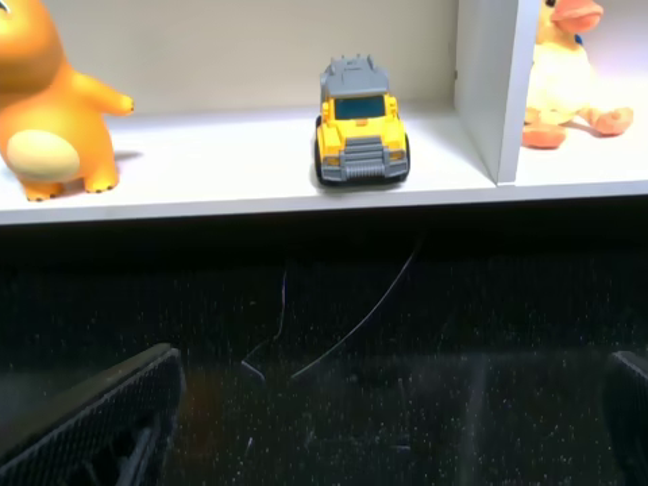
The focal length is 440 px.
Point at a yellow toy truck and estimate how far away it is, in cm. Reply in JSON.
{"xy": [363, 142], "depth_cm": 27.1}
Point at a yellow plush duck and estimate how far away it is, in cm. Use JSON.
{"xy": [560, 95], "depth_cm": 34.4}
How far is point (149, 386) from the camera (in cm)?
8.7
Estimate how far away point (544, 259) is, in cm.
38.1
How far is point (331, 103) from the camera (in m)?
0.275
